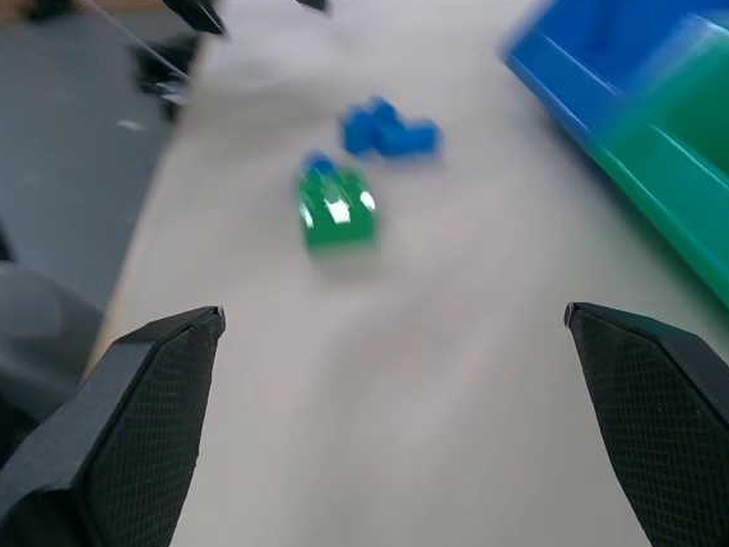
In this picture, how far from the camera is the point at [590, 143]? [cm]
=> 21.9 centimeters
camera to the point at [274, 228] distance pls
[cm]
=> 22.9 centimeters
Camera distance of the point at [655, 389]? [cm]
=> 7.2 centimeters
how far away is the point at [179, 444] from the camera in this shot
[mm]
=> 78 millimeters
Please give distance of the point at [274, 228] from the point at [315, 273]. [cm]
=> 3.6 centimeters
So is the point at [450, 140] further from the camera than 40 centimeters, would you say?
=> No
